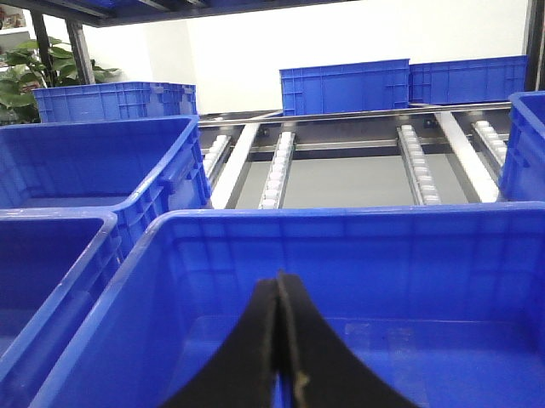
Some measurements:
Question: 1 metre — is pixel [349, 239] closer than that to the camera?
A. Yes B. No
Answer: A

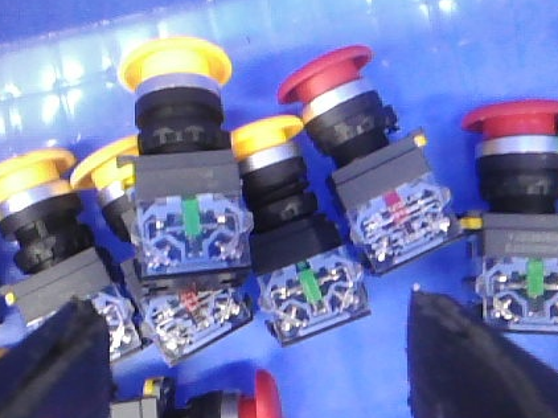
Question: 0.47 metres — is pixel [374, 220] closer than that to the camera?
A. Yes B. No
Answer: A

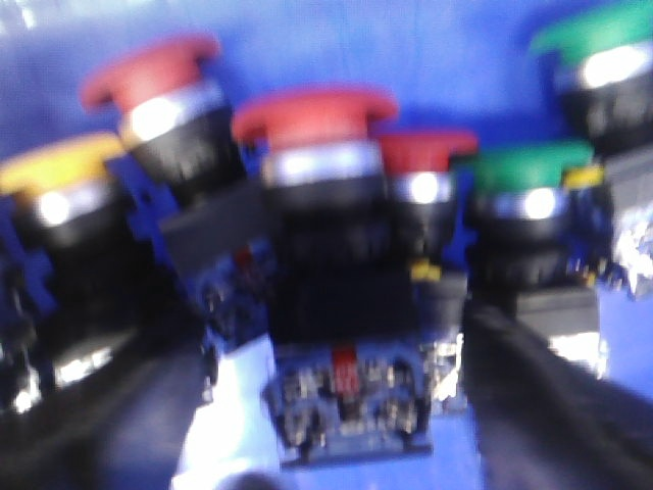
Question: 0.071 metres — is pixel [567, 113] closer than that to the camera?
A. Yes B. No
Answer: B

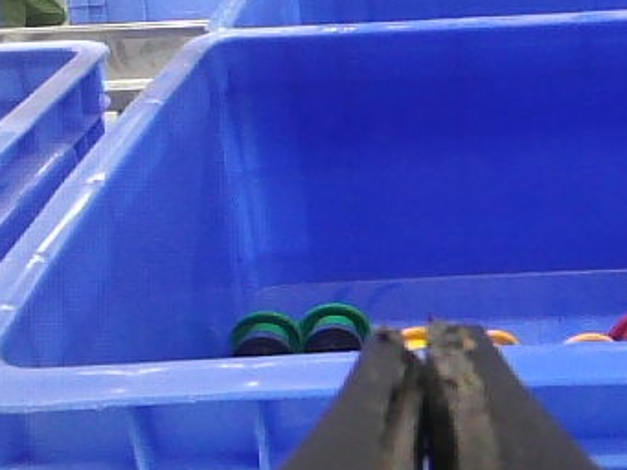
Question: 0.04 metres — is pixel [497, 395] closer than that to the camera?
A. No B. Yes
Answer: A

